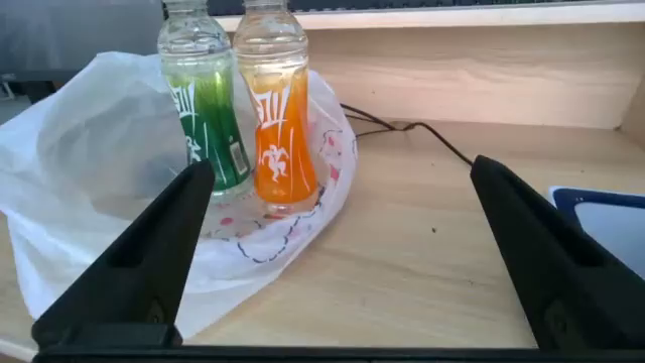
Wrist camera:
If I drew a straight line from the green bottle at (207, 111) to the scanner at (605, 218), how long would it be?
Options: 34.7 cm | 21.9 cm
34.7 cm
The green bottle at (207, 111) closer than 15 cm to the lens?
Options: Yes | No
No
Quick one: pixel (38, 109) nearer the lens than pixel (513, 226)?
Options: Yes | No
No
